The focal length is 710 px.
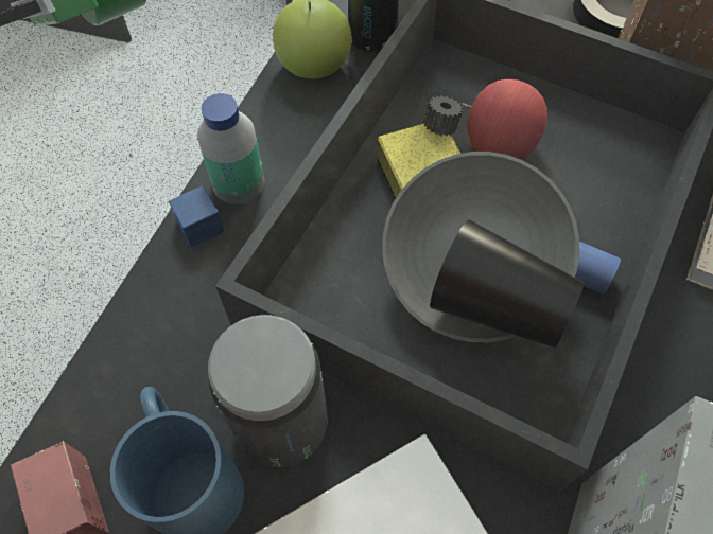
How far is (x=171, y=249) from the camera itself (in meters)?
0.649

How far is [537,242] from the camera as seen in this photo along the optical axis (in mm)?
601

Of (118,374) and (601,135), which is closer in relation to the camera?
(118,374)

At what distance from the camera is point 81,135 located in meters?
1.566

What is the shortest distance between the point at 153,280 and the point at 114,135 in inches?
40.98

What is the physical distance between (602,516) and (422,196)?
289 mm

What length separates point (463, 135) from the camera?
70.7cm

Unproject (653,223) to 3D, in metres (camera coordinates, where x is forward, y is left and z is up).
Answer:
(0.636, -0.267, 0.040)

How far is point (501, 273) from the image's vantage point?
518 mm

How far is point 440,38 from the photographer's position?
0.766 meters

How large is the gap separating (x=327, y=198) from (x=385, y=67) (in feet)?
0.443

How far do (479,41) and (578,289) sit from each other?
342mm

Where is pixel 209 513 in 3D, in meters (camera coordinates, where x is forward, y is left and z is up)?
(0.468, 0.097, -0.163)

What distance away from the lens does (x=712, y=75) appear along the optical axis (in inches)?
25.51

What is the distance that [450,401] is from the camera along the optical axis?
50.1cm

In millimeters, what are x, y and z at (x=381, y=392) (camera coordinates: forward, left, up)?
(560, -20, -99)

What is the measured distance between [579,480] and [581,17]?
1.648 ft

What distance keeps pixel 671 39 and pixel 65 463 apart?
0.651 m

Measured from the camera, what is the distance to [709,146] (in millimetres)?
703
